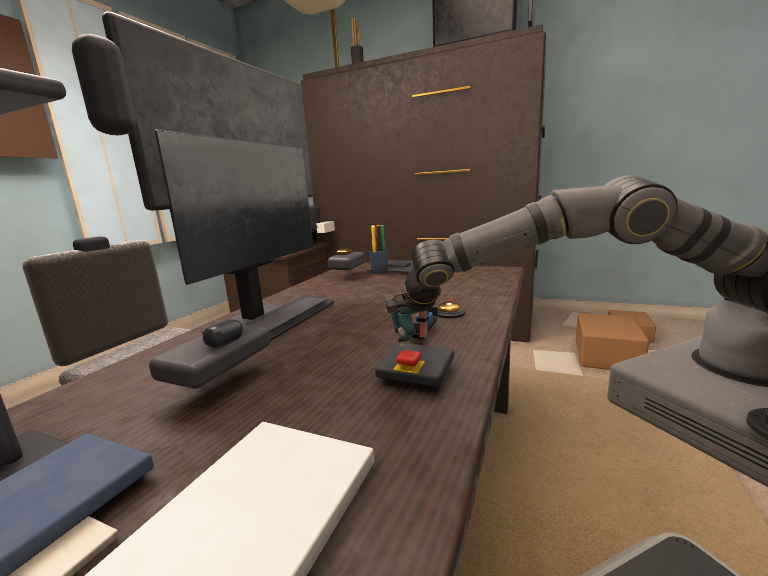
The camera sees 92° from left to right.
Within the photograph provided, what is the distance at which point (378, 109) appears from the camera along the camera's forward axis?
8.659 feet

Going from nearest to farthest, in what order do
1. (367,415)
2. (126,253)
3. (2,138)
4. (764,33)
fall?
(367,415)
(126,253)
(2,138)
(764,33)

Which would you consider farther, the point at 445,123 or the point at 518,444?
the point at 445,123

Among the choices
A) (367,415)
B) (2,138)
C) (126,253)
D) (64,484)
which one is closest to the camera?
(64,484)

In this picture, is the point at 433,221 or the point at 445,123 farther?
the point at 433,221

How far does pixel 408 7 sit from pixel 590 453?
3.529 m

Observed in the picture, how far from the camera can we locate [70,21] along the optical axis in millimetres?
2385

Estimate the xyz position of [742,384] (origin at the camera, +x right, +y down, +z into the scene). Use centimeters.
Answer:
(56.6, 15.2, 58.0)

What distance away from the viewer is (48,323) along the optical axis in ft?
4.532

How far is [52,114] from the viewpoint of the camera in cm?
231.9

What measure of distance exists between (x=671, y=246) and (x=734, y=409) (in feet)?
0.807

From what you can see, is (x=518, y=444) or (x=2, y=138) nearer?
(x=518, y=444)

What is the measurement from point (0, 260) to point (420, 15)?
3508mm

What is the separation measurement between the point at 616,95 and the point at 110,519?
3540 millimetres

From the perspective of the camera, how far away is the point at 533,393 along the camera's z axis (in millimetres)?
2008

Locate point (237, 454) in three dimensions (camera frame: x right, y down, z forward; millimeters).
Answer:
(-219, 249, 550)

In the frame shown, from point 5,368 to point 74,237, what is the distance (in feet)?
3.025

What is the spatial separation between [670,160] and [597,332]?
5.051 ft

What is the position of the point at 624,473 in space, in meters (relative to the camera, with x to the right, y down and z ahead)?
(0.941, 0.726, 1.438)

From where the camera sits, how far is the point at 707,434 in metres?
0.536

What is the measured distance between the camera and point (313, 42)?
3.525 metres

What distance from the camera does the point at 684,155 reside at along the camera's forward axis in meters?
2.682

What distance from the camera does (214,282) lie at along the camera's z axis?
3.711 m
